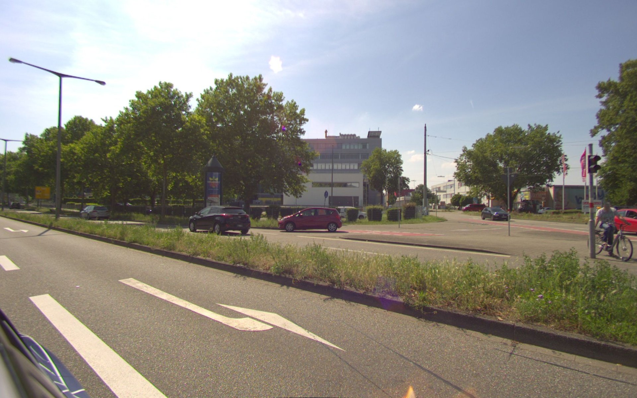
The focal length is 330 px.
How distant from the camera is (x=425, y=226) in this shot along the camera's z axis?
27008 mm

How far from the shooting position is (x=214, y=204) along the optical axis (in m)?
25.8

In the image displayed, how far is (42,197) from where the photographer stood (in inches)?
2940

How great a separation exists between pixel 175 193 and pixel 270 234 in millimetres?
32910

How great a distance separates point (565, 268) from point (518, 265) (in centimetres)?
110

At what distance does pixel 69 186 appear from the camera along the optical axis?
54.9 m

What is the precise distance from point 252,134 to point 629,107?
48930 mm

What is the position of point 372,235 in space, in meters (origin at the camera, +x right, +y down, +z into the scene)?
(3.16, 1.98, 17.78)

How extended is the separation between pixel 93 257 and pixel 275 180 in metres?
26.9

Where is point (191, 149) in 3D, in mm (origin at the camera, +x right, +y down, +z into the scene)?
(-11153, -4337, 30201)

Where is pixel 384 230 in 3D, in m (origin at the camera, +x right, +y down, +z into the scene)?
(5.03, 2.23, 23.52)

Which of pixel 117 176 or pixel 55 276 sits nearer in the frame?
pixel 55 276

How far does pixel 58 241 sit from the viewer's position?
13.2 meters

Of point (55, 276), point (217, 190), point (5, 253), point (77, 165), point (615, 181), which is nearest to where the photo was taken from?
point (55, 276)

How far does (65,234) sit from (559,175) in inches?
3613

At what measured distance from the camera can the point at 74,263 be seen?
26.4 feet

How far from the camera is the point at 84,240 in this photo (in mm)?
13210

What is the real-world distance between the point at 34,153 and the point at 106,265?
68483 millimetres

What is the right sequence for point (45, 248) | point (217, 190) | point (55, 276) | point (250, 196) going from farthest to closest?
point (250, 196) → point (217, 190) → point (45, 248) → point (55, 276)

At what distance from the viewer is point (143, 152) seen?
3116 centimetres

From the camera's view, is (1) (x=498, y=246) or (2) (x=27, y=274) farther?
(1) (x=498, y=246)

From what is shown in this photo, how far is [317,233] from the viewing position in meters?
19.9

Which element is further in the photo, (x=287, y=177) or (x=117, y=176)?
(x=117, y=176)
